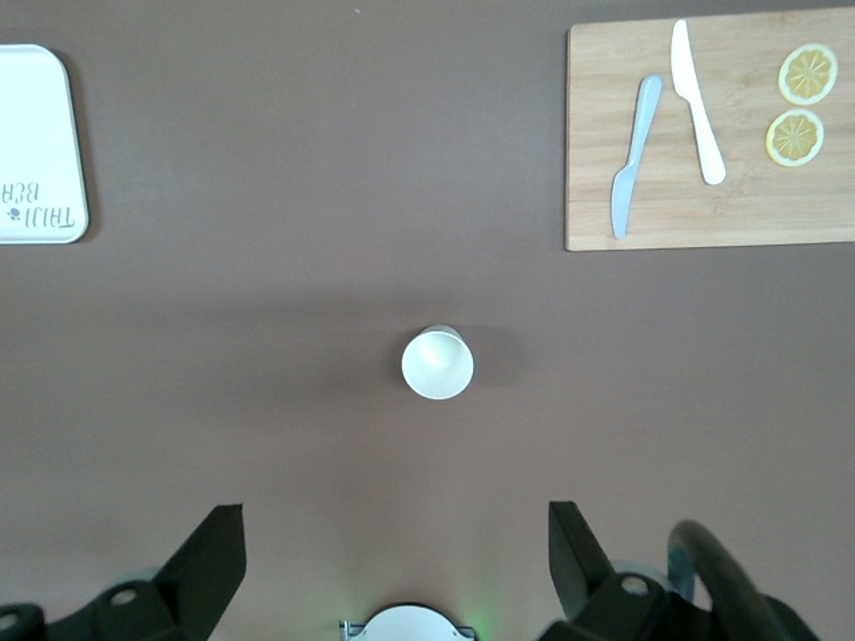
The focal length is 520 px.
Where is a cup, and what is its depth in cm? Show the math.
Pixel: (437, 363)
Opposite edges: (409, 385), (466, 343)
Span in pixels = √((466 − 409)² + (385 − 343)²) = 71 px
Real span ≈ 7.7 cm
Depth = focal length × real span / span in pixels = 520 × 7.7 / 71 = 56.4 cm
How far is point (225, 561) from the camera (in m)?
0.135
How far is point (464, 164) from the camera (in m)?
0.588
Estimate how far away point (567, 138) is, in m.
0.573
